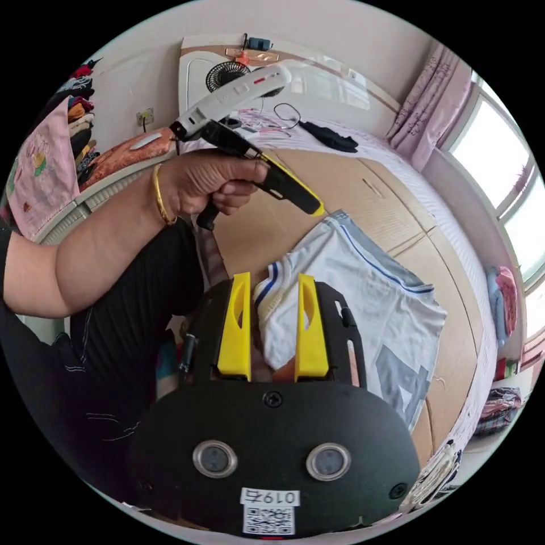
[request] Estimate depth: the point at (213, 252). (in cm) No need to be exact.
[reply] 30 cm
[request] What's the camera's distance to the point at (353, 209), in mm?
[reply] 416 mm
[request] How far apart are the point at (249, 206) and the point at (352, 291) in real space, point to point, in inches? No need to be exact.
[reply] 11 in
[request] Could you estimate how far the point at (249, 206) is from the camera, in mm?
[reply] 335 mm
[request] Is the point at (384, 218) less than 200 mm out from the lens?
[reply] no
